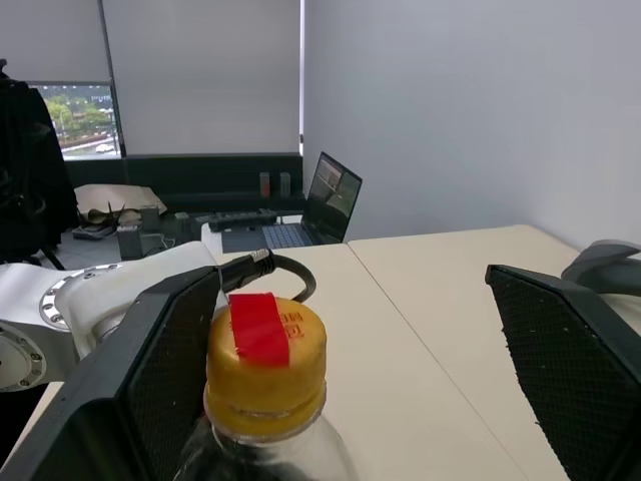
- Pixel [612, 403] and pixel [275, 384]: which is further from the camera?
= pixel [275, 384]
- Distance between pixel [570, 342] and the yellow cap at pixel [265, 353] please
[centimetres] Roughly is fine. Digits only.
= 6
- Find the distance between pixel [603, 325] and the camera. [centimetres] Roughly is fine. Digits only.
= 7
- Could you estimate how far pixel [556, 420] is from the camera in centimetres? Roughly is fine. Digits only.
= 7
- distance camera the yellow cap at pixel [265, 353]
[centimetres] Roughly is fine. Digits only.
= 9
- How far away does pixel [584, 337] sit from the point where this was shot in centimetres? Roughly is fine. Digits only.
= 7
